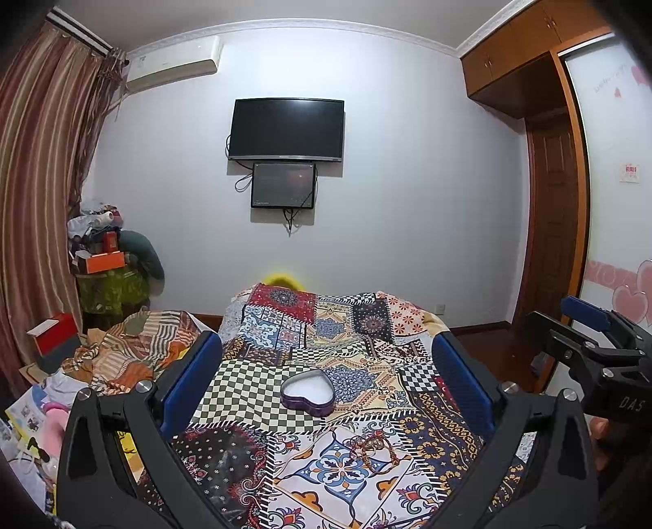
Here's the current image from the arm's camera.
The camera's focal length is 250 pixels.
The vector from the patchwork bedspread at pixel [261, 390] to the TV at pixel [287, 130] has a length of 1.469 m.
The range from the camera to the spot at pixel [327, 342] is 0.757 m.
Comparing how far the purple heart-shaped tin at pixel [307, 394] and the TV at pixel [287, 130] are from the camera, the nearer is the purple heart-shaped tin.
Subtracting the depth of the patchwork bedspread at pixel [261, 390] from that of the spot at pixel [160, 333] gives 0.488 m.
